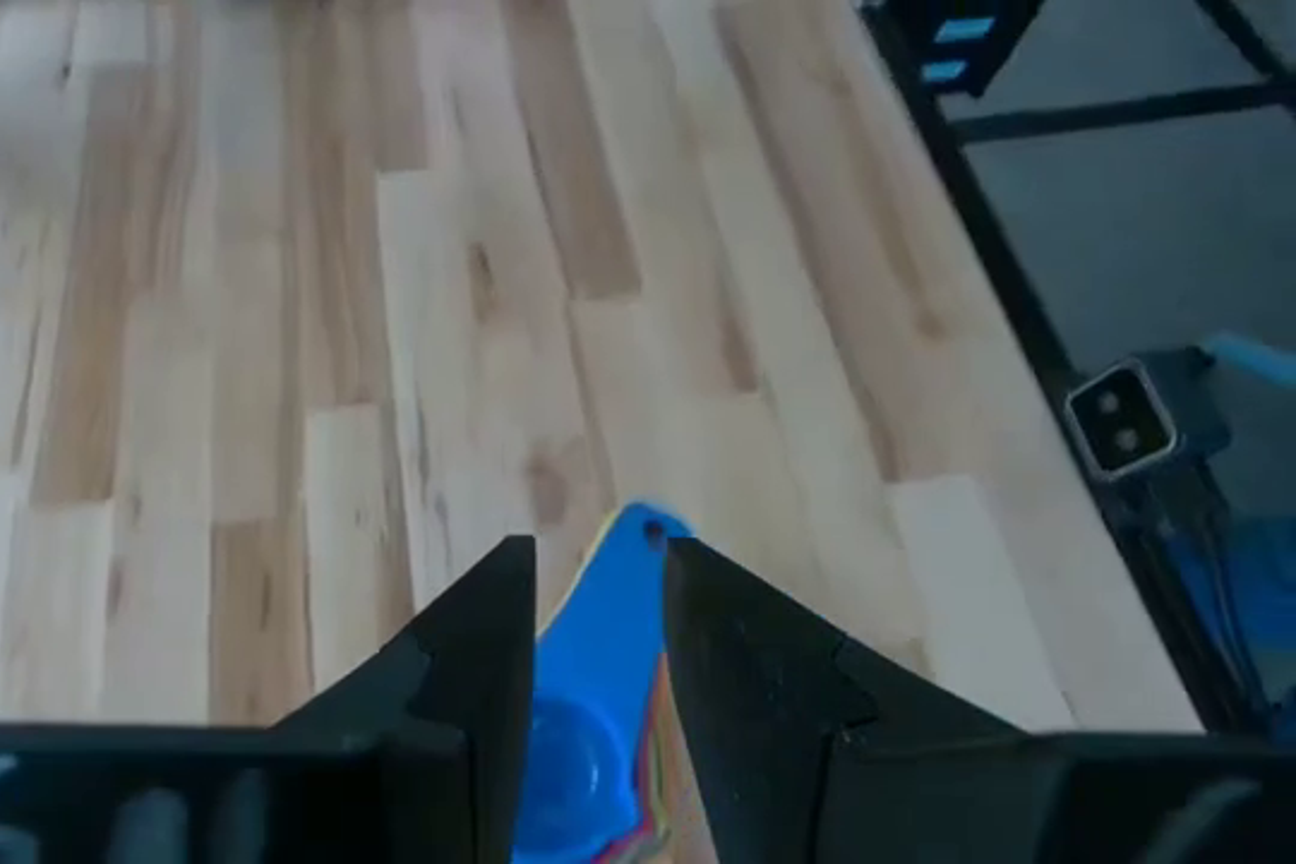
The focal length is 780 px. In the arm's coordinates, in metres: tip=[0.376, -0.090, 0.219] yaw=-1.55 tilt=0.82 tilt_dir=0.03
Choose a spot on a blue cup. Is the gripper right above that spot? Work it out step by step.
Blue cup: at (594, 699)
Where the gripper would land: (576, 721)
Gap right in the image: about 0.005 m
Gap up in the image: about 0.007 m
Image right, in the arm's axes = (cos(yaw), sin(yaw)) = (cos(-1.55), sin(-1.55)) = (0.021, -1.000)
Image up, in the arm's axes = (-sin(yaw), cos(yaw)) = (1.000, 0.021)
Move = gap right * image right + gap up * image up = 0.005 * (0.021, -1.000) + 0.007 * (1.000, 0.021) = (0.007, -0.005) m
Target = tip + move = (0.376, -0.090) + (0.007, -0.005) = (0.383, -0.095) m
Distance to move = sqrt(0.007^2 + (-0.005)^2) = 0.009 m
Lined up (within 0.02 m)? 0.009 < 0.02, so yes
